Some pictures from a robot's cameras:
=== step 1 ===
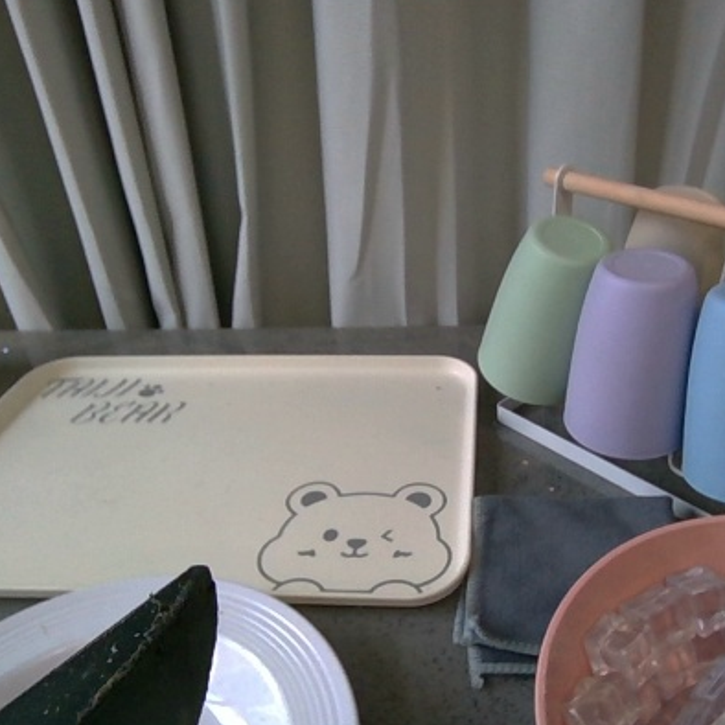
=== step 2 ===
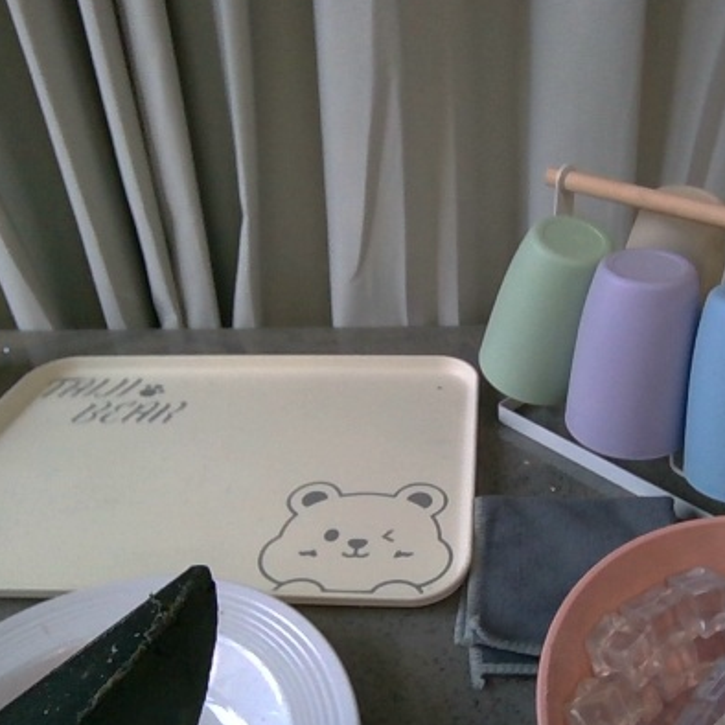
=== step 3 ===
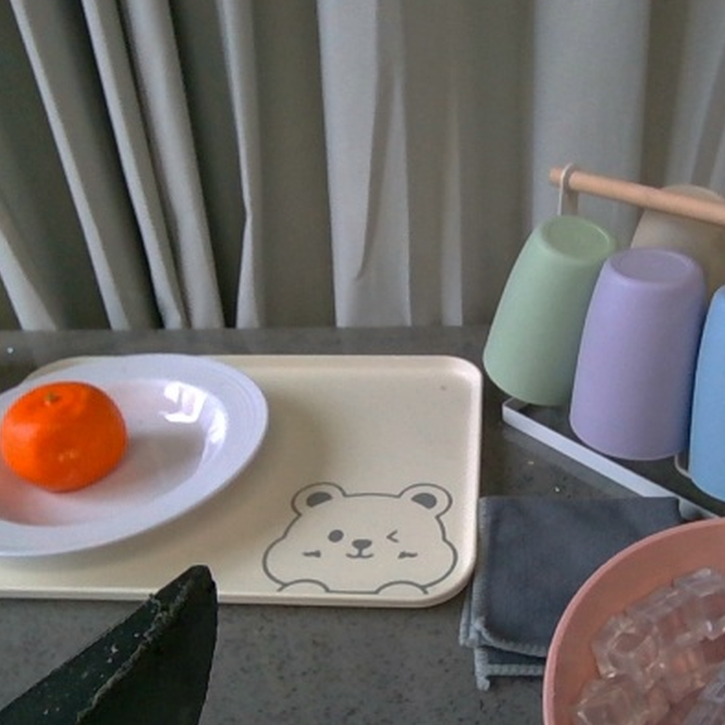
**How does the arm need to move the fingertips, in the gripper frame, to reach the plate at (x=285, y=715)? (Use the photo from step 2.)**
Go 8.4 cm to the left, 19.8 cm down and 13.6 cm forward.

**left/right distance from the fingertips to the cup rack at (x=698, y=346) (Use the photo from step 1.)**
Looks like 11.4 cm to the right.

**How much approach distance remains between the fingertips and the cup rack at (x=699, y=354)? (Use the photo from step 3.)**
28.1 cm along the approach axis.

